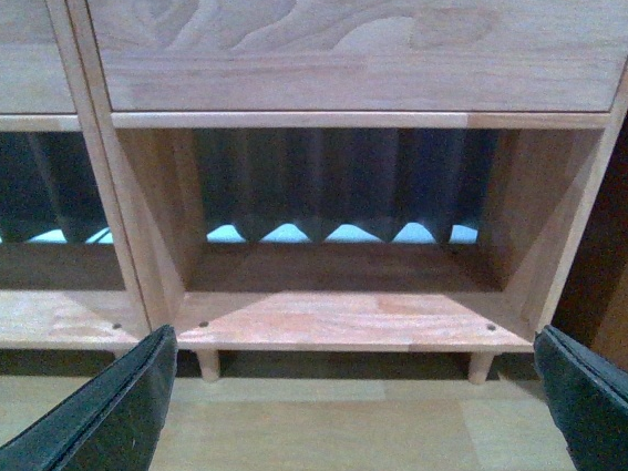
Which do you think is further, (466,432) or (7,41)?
(466,432)

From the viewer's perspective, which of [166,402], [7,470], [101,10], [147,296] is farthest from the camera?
[147,296]

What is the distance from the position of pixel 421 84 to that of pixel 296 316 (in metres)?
0.41

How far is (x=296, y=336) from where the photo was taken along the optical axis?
0.66 metres

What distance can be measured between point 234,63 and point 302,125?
9.0 centimetres

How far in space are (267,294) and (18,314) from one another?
0.40 m

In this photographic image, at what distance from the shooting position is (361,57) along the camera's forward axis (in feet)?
1.42

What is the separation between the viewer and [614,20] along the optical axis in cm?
41.6

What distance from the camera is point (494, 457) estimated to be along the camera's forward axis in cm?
63.0

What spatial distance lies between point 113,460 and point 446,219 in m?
0.83

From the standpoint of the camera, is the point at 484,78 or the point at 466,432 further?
the point at 466,432

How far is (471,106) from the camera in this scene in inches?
17.86

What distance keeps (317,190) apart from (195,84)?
443 mm

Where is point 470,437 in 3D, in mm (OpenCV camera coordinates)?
(238, 307, 660)

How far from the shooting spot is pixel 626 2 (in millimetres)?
409

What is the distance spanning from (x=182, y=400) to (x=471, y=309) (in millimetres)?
498

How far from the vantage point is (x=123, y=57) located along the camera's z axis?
440mm

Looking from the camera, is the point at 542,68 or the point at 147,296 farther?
the point at 147,296

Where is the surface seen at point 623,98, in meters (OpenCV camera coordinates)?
(0.317, -0.141, 0.448)

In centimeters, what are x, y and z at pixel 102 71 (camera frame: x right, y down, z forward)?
(-21.5, -16.7, 45.0)

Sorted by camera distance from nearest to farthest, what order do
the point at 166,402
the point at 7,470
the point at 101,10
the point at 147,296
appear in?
the point at 7,470
the point at 166,402
the point at 101,10
the point at 147,296

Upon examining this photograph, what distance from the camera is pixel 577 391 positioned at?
0.279 feet

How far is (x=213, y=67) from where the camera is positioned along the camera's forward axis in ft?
1.45
